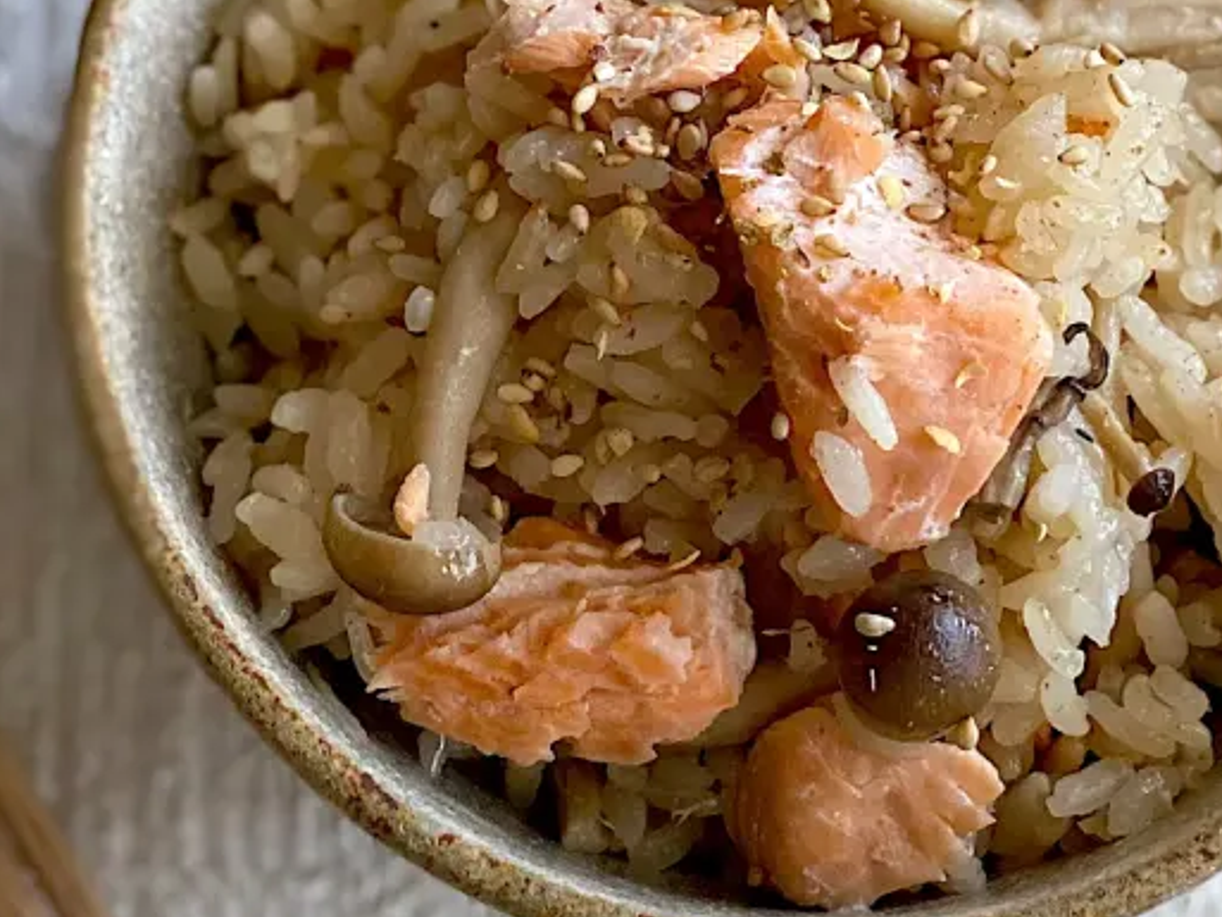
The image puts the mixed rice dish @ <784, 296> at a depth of 33 cm.
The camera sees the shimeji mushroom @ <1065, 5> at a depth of 36 cm.
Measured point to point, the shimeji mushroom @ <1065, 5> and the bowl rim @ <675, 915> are 9 cm apart.
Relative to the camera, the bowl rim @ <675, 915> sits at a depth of 33 cm.
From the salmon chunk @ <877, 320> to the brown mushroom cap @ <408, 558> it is 4 cm.
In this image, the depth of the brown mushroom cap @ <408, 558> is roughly 33 cm.
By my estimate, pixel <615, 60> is 34 cm from the camera.
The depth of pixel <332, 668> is 35 cm.
